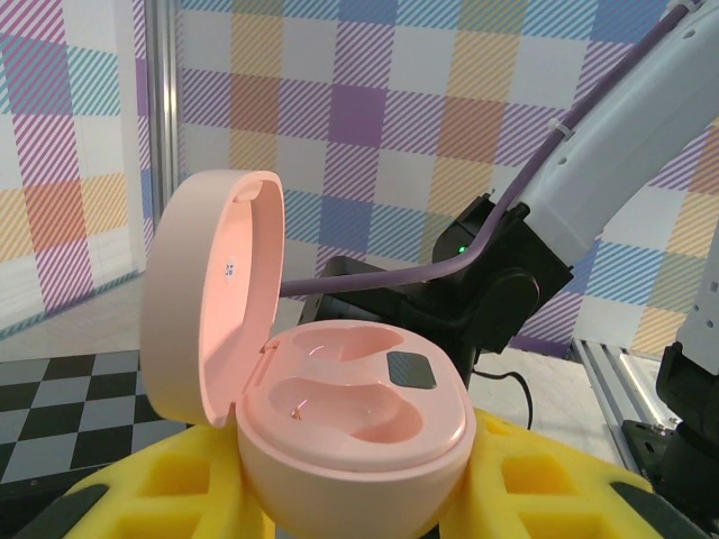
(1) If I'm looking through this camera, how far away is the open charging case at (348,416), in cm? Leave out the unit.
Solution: 7.3
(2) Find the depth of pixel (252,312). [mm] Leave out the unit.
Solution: 101
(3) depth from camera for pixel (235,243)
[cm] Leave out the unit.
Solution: 9.3
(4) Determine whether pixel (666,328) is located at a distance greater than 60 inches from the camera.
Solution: no
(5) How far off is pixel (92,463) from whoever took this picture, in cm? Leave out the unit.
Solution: 32.0
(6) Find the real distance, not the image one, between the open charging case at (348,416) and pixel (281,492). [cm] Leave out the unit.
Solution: 1.7
